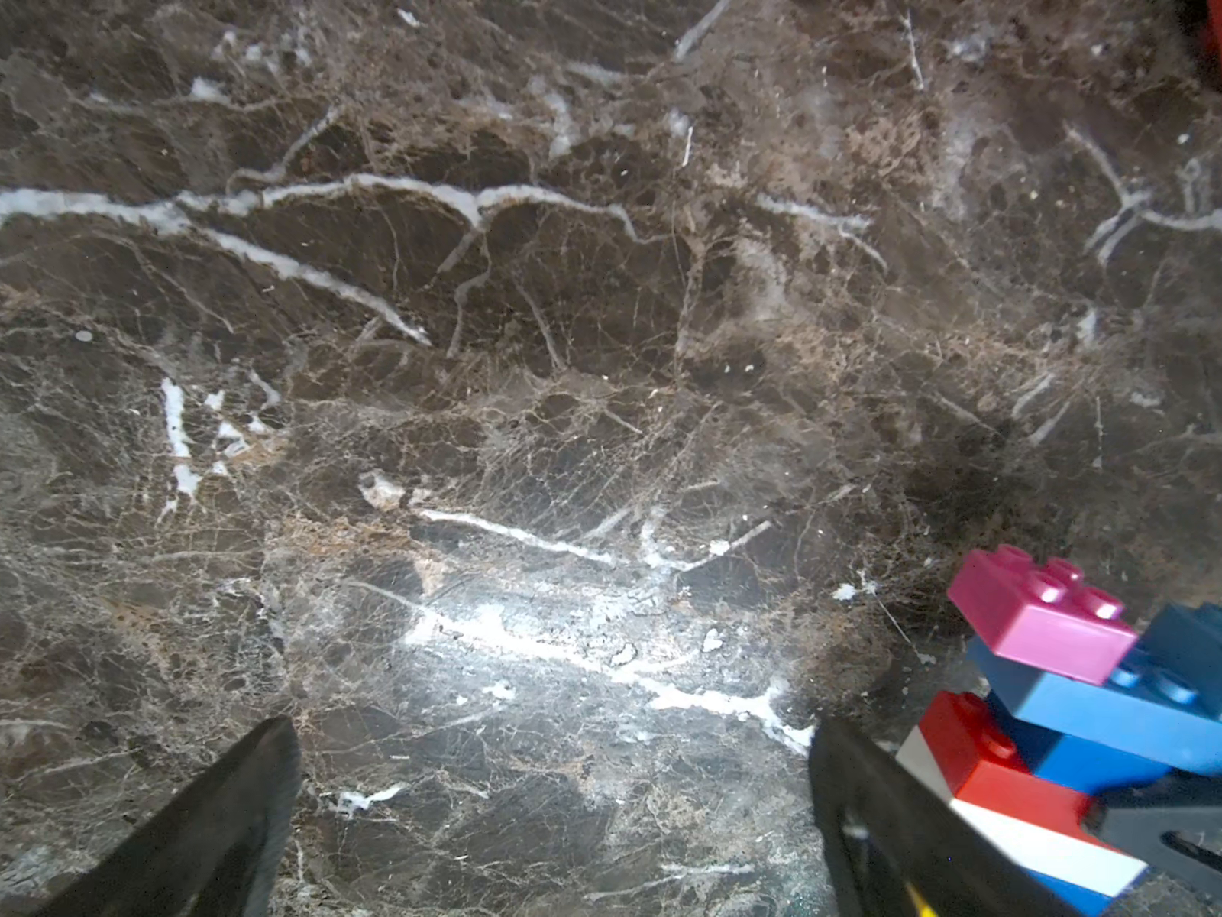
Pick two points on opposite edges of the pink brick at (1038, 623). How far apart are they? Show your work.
Actual span ~ 3.6 cm
Opposite edges: (1026, 664), (1059, 558)
Span in the image = sqrt((1059 - 1026)**2 + (664 - 558)**2) = 111 px
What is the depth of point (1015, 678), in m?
0.17
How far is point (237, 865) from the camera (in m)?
0.08
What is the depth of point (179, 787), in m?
0.20
